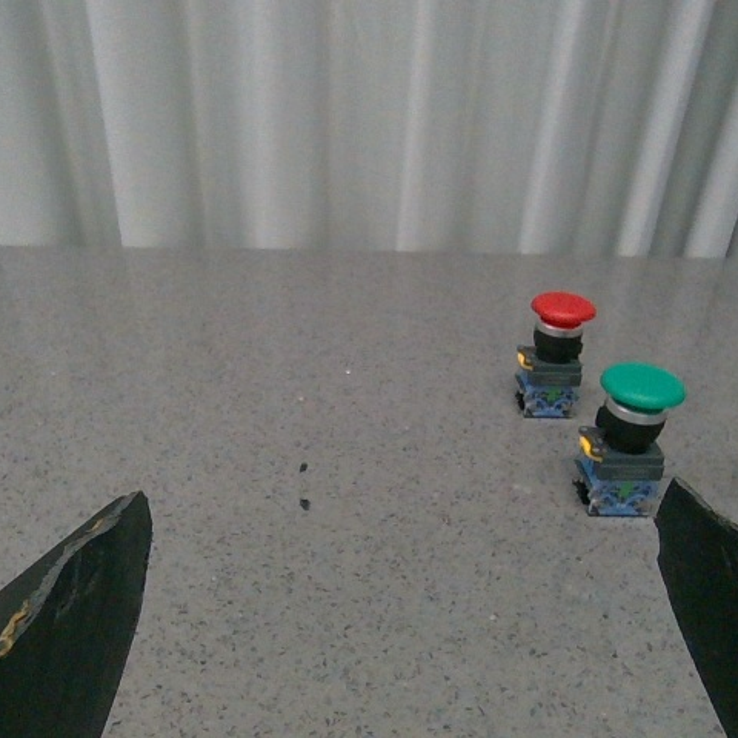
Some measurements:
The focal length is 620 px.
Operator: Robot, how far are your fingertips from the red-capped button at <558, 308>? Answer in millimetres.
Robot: I'd put it at 300 millimetres.
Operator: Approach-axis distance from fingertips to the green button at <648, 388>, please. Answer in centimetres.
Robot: That'd be 17.0 centimetres.
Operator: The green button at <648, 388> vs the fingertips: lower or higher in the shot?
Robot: In the shot, the green button at <648, 388> appears higher than the fingertips.
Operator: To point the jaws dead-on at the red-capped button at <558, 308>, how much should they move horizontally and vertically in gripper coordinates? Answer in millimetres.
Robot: Shift 124 millimetres to the right and 78 millimetres down.
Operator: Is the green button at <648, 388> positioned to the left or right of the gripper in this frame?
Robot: Right, that's it.
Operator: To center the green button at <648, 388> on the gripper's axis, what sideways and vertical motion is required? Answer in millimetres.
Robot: To center the green button at <648, 388> on the tool axis, the gripper moves 139 millimetres to the right and 79 millimetres down.
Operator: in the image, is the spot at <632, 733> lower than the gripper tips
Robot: Yes.
